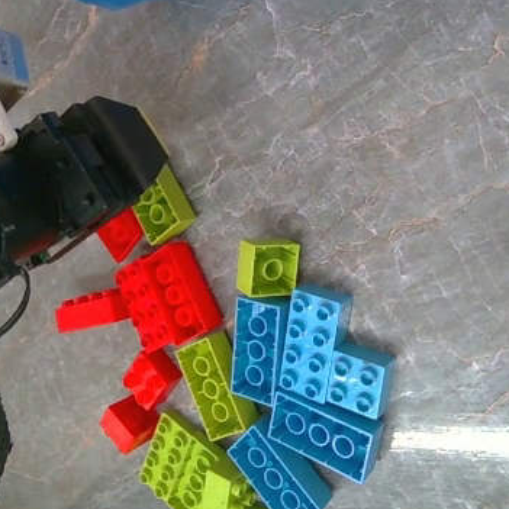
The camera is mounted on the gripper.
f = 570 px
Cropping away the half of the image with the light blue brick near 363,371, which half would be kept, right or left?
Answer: Left
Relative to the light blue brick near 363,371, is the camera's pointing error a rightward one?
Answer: No
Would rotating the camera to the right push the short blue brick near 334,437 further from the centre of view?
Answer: No
